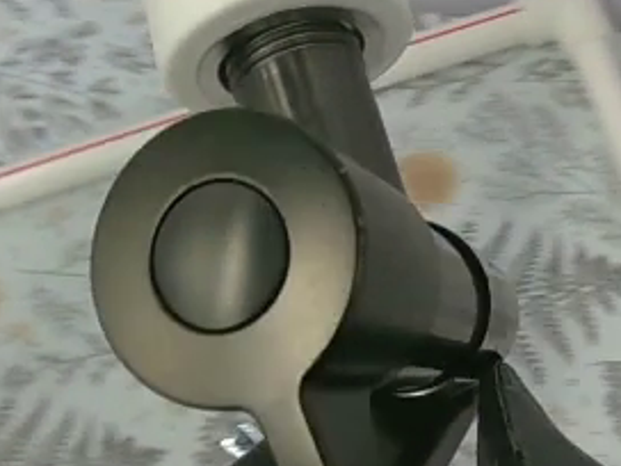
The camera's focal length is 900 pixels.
Does the point at (154, 69) sit beyond the 51 inches mark from the camera? Yes or no? no
Depth of the point at (441, 432) from the viewer (inches)? No need to be exact. Say it as you would aloud. five inches
Between the point at (448, 154) and the point at (240, 149), which is at greater depth? the point at (448, 154)
closer one? the point at (361, 5) / the point at (469, 186) the point at (361, 5)
Guess how far the point at (405, 71) is from the lens. Measure in inches. No need to be exact. Say it as you would aloud. twenty-two inches
